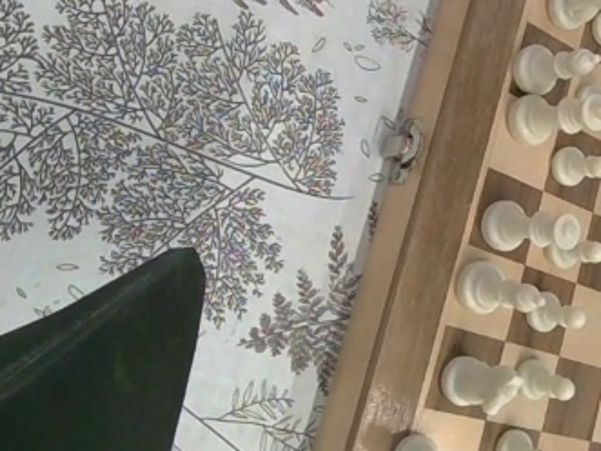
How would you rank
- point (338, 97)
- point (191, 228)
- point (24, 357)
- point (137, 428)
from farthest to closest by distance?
1. point (338, 97)
2. point (191, 228)
3. point (137, 428)
4. point (24, 357)

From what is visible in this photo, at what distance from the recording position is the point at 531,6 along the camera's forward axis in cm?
29.5

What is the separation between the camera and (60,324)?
0.112 metres

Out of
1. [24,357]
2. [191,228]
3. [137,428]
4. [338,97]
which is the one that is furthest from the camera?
[338,97]

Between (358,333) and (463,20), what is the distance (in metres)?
0.122

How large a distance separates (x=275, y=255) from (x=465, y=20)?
0.111 metres

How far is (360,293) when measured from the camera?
0.291 m

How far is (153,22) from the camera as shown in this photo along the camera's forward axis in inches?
10.18

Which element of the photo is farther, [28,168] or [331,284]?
[331,284]

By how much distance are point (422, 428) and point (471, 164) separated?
9.7cm

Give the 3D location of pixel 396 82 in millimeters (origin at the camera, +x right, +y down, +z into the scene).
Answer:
(38, -55, 299)

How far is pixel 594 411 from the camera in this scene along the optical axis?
1.048 ft

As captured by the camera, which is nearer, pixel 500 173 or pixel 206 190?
pixel 206 190

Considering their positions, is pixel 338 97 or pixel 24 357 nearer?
pixel 24 357

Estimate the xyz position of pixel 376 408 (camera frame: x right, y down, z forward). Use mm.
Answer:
(27, 63, 275)

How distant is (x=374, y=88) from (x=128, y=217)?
4.00 inches

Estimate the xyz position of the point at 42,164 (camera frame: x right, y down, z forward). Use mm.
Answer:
(-75, -19, 248)

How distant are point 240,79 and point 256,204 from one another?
4.3 centimetres

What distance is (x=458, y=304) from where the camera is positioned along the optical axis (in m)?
0.286

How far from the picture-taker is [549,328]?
297 mm

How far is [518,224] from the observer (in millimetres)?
287

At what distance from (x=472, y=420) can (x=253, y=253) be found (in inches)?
4.09

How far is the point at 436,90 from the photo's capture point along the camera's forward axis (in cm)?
28.6
